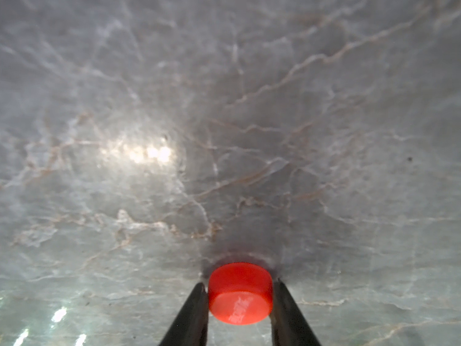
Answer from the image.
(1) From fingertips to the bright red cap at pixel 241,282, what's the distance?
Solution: 0.016m
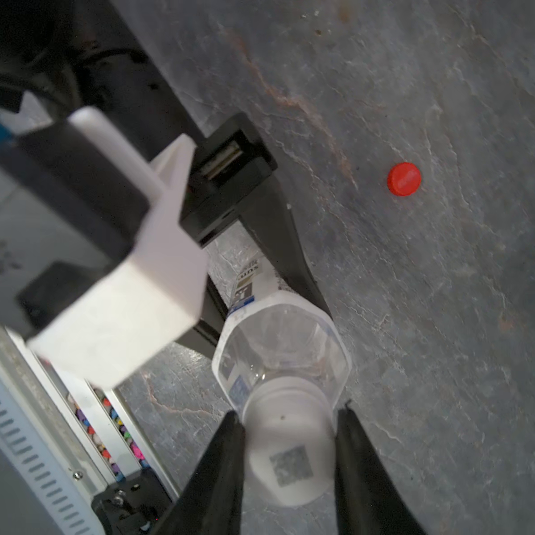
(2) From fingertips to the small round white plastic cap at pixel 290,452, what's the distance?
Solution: 0.008m
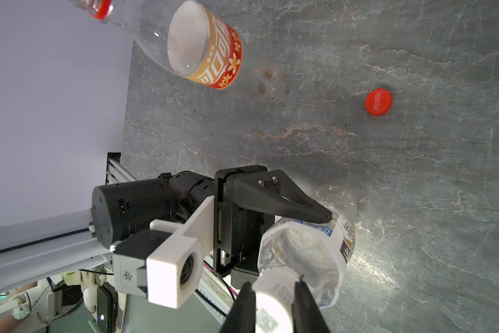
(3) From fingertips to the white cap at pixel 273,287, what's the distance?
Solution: 0.004m
